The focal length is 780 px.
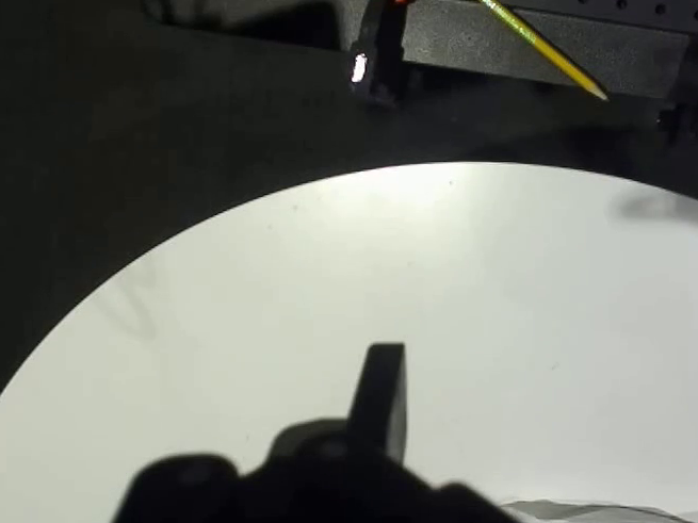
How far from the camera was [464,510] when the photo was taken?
0.304ft

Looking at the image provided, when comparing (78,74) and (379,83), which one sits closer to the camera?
(379,83)

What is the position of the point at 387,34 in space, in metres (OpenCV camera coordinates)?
(0.027, -0.153, 0.529)

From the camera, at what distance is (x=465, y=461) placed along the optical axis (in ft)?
2.012

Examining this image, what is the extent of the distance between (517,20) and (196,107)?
0.446 meters

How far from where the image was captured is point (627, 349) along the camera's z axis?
0.562 metres

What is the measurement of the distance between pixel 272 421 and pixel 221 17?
31.5 centimetres

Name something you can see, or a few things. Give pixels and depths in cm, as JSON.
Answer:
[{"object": "bag", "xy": [596, 519], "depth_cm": 56.3}, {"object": "clamps", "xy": [387, 16], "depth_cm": 52.6}]

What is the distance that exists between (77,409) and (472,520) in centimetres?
65.6

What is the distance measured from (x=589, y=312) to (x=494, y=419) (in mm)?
113

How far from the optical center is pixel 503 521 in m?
0.091

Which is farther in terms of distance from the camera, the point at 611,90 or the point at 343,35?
the point at 343,35

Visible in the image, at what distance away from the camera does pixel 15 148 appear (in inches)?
40.51

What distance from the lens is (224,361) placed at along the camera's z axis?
65.0 centimetres

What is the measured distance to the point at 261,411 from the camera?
25.61 inches

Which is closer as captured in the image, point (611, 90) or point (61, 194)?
point (611, 90)

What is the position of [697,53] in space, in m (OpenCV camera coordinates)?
(0.228, -0.137, 0.486)

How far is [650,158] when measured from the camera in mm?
592
